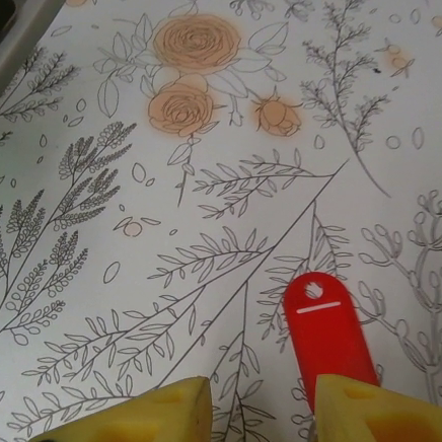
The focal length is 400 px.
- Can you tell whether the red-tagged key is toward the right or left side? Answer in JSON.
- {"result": "right"}
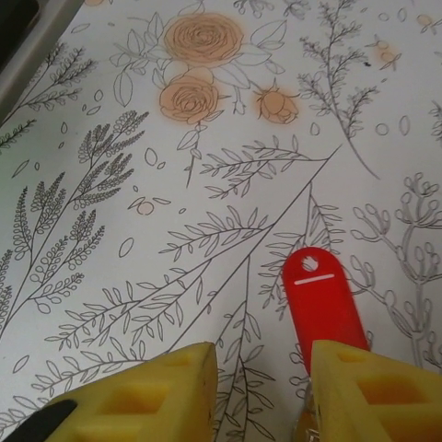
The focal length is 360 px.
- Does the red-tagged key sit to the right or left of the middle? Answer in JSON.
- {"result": "right"}
